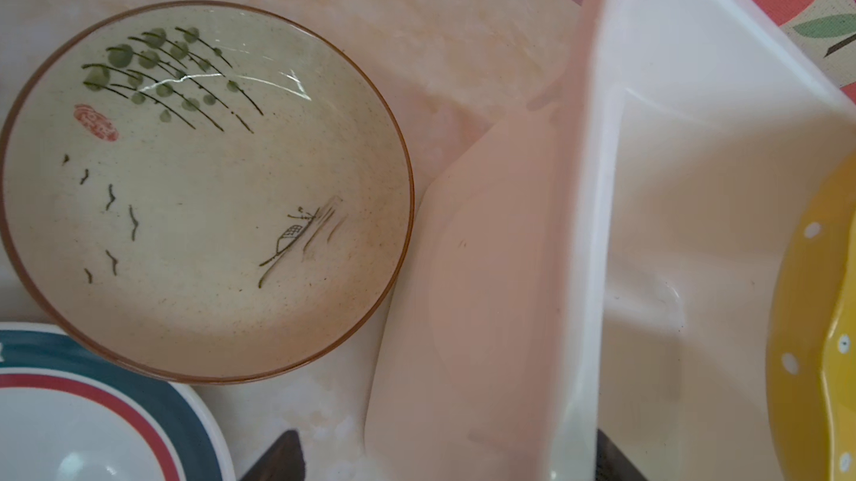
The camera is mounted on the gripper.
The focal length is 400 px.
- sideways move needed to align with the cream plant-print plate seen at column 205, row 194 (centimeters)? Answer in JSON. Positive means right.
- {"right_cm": -12.5}
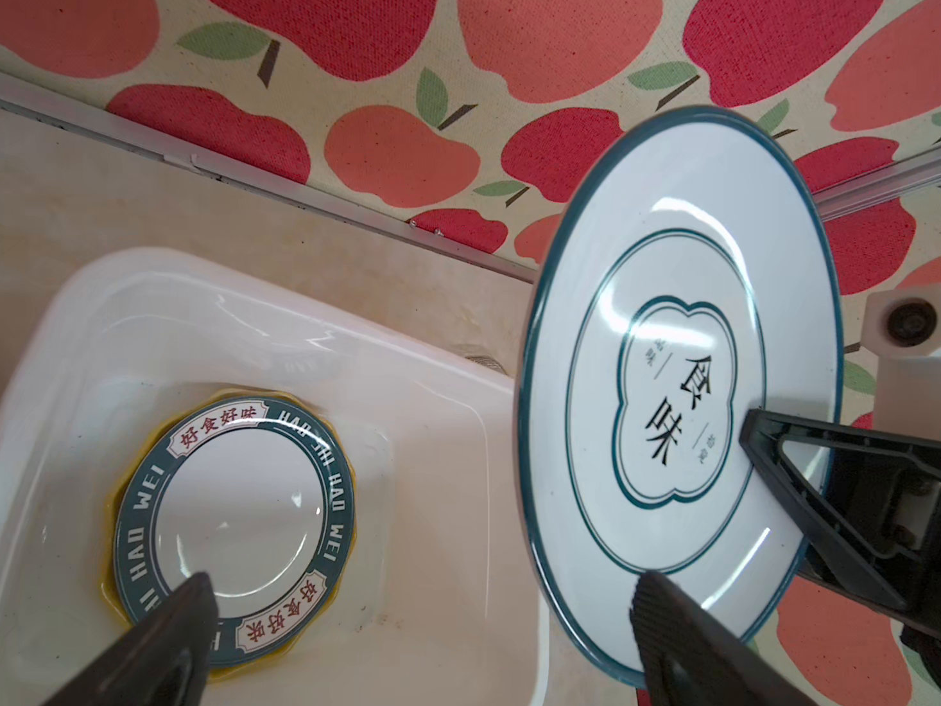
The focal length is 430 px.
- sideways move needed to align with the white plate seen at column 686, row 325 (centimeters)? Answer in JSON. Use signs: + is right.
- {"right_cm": 9.8}
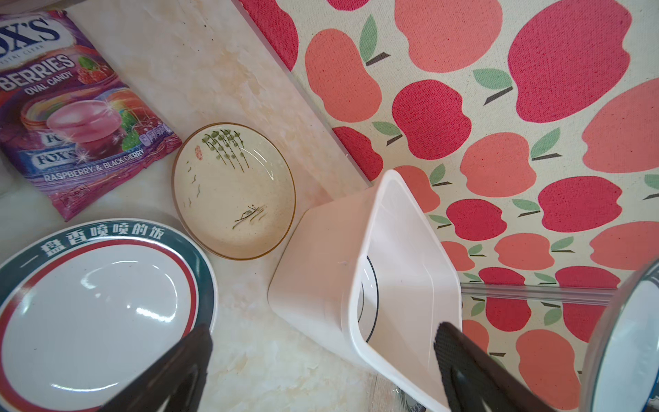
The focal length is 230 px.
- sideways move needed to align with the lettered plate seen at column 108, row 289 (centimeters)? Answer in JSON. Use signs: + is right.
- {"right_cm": -20.9}
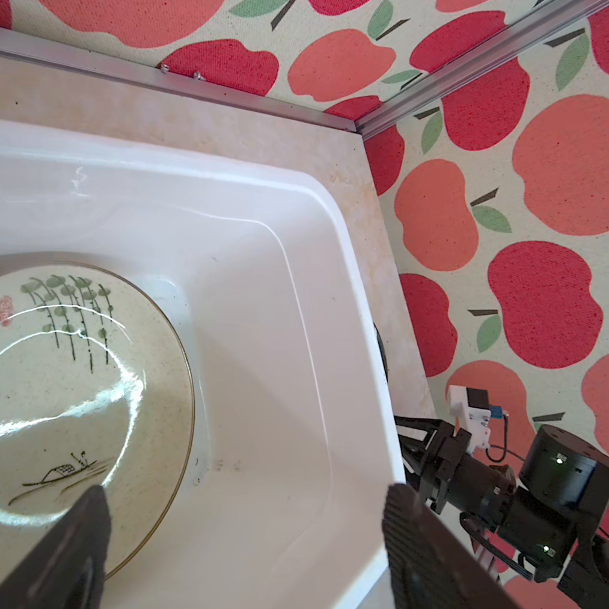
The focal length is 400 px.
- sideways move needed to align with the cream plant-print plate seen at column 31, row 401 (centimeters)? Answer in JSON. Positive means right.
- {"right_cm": -13.3}
